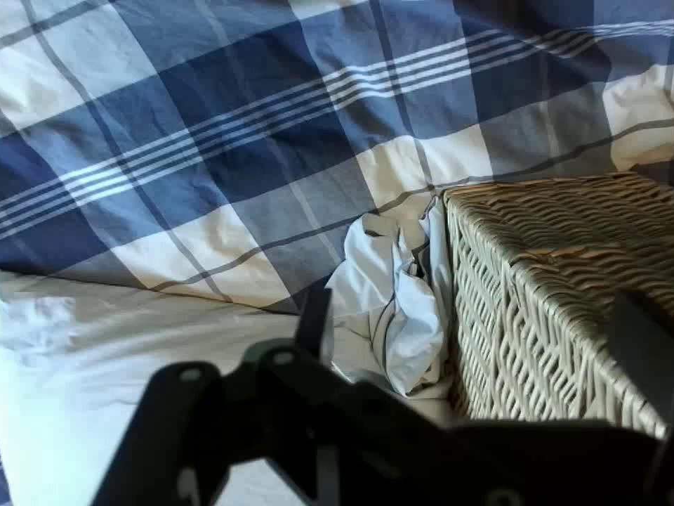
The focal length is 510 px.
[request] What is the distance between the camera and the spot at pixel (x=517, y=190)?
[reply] 60.5 centimeters
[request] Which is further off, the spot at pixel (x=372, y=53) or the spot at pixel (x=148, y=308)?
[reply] The spot at pixel (x=148, y=308)
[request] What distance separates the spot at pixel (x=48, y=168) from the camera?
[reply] 57.5 centimeters
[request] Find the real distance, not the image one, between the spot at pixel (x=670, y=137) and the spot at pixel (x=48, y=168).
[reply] 71.3 centimeters
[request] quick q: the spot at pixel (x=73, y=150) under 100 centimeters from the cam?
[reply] Yes
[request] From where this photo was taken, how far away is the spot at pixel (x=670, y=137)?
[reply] 59.9 centimeters
